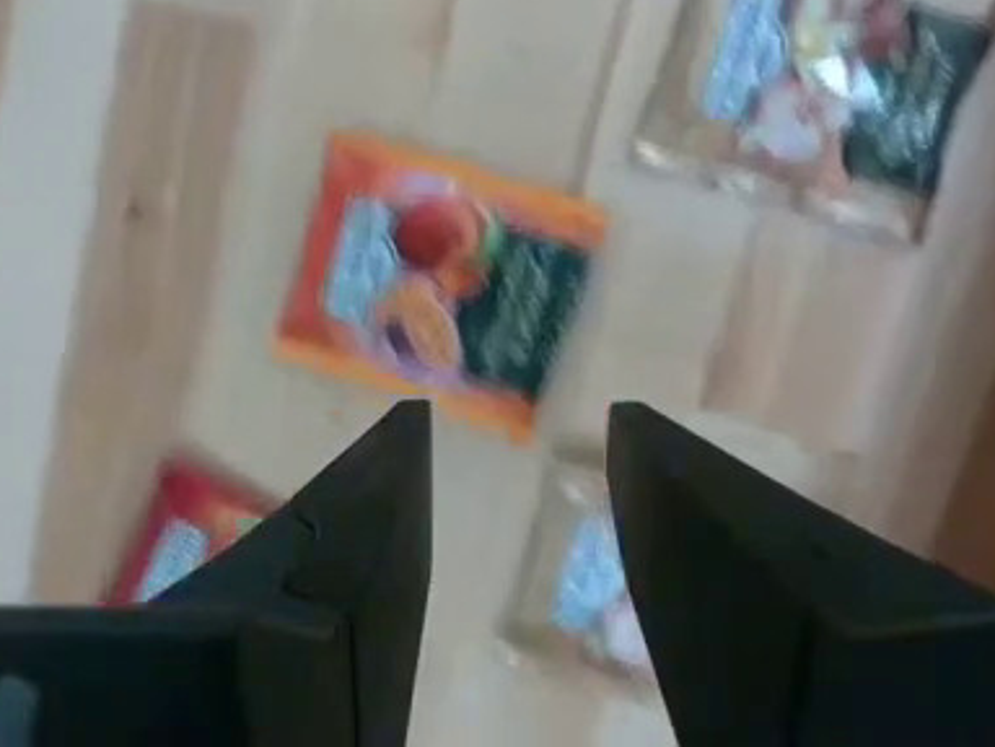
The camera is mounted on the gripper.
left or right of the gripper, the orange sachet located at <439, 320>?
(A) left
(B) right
(A)
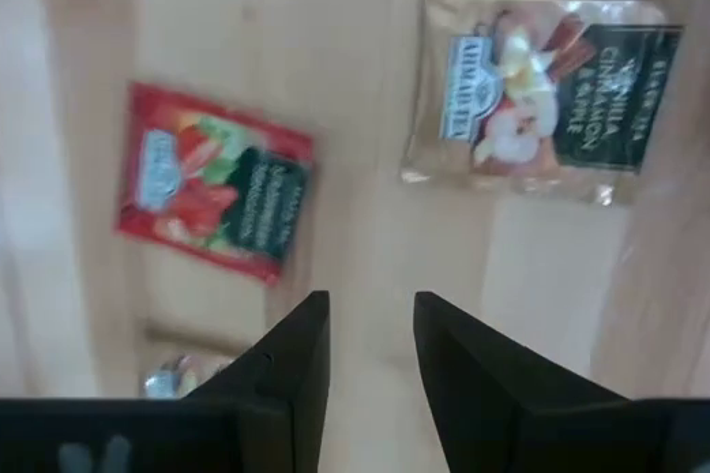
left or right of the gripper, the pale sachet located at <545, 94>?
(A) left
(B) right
(B)
